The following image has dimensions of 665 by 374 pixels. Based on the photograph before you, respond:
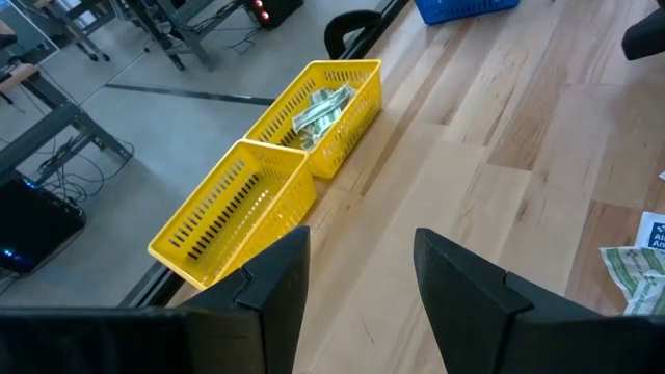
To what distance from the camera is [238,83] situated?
8.910ft

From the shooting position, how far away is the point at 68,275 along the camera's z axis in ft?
6.31

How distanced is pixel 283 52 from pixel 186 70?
4.155ft

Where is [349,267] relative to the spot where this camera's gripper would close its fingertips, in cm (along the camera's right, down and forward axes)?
(0.3, 4.9, 18.4)

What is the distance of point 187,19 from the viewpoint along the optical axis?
274.0 cm

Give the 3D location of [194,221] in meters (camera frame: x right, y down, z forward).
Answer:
(-0.148, 0.034, 0.356)

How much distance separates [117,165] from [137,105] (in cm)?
100.7

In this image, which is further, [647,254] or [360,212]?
[360,212]

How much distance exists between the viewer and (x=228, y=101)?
2.60 metres

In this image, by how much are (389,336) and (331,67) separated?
0.32m

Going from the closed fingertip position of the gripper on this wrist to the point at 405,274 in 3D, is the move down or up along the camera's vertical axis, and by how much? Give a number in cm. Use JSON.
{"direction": "down", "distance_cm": 4.9}

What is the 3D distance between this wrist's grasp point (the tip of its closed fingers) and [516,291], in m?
0.05

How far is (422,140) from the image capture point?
1.175 feet

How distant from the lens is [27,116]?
2.42 m

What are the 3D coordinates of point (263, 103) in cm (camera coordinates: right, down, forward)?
(-49.6, -60.1, 234.6)

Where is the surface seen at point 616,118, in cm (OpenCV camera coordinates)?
(24.1, -6.0, 28.5)

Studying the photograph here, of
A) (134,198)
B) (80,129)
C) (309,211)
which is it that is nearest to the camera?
(309,211)

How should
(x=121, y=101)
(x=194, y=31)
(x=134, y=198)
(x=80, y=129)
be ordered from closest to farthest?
1. (x=134, y=198)
2. (x=80, y=129)
3. (x=194, y=31)
4. (x=121, y=101)

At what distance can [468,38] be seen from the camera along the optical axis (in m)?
0.45

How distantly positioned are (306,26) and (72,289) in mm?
2592

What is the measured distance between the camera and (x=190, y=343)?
0.04 m

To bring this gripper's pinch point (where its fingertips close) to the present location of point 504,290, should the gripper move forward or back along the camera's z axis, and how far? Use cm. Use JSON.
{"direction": "back", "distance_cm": 4.4}

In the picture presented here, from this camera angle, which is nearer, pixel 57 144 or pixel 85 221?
pixel 85 221

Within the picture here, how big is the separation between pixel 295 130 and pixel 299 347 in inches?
9.68

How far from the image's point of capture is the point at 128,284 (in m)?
1.68

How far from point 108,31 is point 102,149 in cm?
353.2

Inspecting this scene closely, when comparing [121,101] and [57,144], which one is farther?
[121,101]
